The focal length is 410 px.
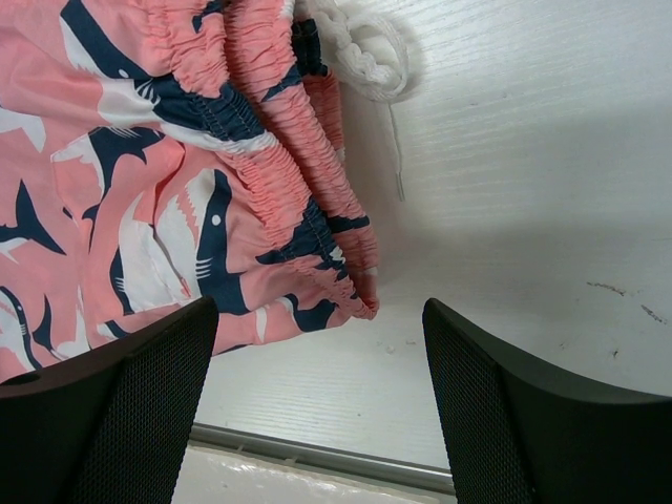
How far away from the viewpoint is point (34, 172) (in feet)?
0.86

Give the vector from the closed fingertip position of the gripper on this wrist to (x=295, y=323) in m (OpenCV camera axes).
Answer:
(-0.012, 0.013, 0.037)

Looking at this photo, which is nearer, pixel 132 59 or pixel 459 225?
pixel 132 59

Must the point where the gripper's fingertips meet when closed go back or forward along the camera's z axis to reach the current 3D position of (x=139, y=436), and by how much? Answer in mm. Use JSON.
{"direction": "back", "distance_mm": 59}

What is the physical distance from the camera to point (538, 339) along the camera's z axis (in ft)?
0.68

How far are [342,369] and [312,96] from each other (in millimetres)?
173

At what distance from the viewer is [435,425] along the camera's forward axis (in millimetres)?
264

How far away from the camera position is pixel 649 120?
0.15m

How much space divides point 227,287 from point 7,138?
19.2cm

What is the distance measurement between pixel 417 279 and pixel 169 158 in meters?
0.14

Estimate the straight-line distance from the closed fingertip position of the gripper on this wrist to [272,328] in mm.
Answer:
47

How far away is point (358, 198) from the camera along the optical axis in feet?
0.69

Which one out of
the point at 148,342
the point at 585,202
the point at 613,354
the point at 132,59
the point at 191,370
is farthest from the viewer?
the point at 613,354

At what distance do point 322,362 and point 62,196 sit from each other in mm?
196

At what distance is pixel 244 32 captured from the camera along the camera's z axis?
138 mm

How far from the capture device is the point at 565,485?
0.06 metres

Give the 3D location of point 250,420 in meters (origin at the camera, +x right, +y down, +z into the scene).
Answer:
(-0.073, 0.137, 0.346)

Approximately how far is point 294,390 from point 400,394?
0.272ft

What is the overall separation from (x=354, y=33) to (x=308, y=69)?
0.088 ft

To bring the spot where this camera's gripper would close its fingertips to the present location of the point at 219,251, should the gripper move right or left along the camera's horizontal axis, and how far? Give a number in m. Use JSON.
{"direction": "left", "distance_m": 0.043}

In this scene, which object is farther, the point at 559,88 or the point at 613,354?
the point at 613,354

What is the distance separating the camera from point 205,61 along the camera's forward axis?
0.14m

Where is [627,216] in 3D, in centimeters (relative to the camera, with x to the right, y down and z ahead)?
(11.9, -1.7, 16.6)

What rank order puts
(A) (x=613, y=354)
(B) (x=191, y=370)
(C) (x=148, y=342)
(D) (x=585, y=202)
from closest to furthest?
(C) (x=148, y=342) → (B) (x=191, y=370) → (D) (x=585, y=202) → (A) (x=613, y=354)

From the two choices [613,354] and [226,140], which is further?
[613,354]

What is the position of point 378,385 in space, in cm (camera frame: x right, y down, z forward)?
(2.7, 8.3, 26.7)

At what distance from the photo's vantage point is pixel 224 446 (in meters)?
0.38
